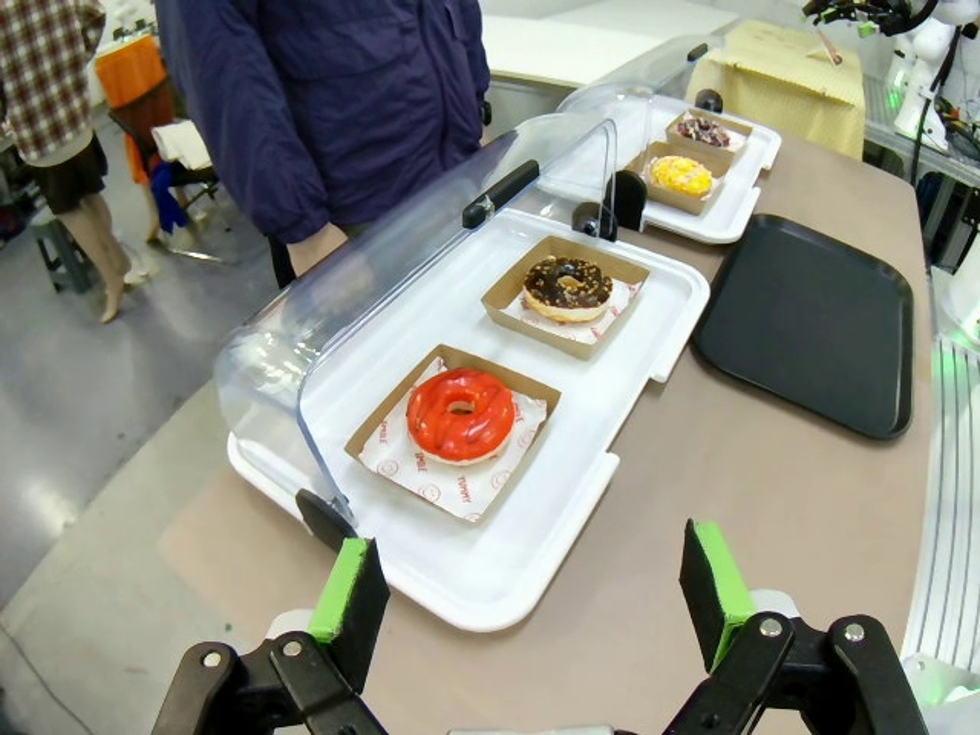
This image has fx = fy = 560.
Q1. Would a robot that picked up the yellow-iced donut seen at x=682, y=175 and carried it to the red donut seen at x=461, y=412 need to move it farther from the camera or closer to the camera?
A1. closer

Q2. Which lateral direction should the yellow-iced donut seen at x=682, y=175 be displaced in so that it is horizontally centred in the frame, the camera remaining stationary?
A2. left

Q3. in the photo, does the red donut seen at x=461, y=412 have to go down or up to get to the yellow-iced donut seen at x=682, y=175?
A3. up

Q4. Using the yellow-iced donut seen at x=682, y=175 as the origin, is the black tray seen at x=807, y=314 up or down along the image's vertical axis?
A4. down

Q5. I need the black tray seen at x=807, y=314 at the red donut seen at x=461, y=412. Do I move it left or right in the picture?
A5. left

